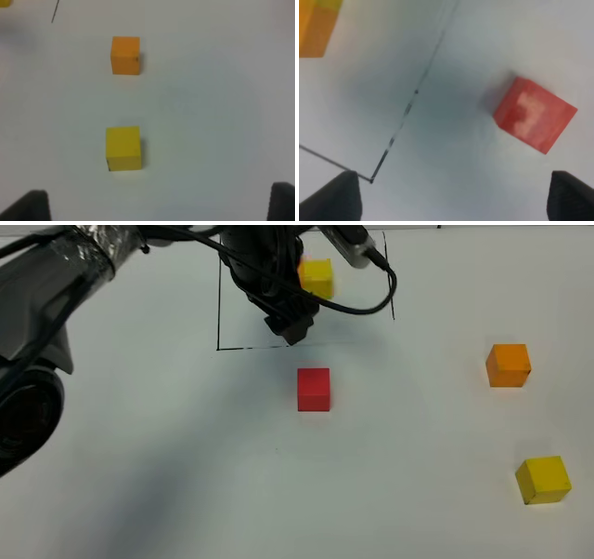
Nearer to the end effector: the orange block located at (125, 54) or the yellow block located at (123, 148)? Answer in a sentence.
Weighing the yellow block located at (123, 148) against the orange block located at (125, 54), the one closer to the hand is the yellow block.
